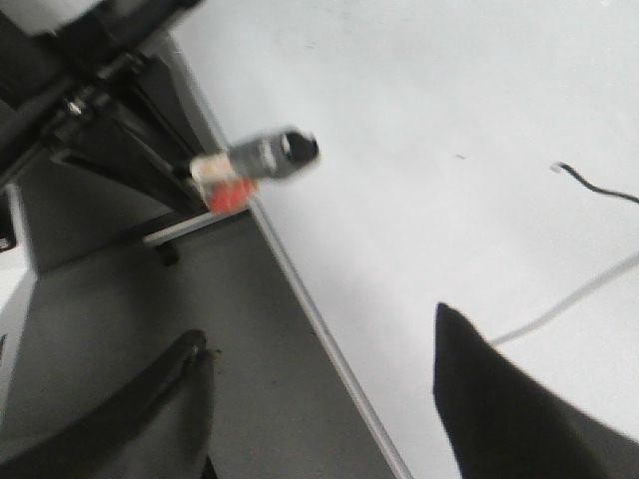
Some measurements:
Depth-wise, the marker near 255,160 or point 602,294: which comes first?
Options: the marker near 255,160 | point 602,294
the marker near 255,160
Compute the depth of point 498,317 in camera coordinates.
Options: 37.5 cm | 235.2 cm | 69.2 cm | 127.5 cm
37.5 cm
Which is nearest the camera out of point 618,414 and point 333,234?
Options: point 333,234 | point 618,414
point 618,414
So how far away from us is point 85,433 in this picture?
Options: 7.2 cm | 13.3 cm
7.2 cm
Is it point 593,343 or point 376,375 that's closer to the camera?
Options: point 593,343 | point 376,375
point 593,343
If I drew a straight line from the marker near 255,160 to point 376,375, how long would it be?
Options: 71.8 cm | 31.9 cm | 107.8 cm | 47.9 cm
31.9 cm
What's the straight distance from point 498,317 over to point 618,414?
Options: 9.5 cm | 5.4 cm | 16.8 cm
9.5 cm
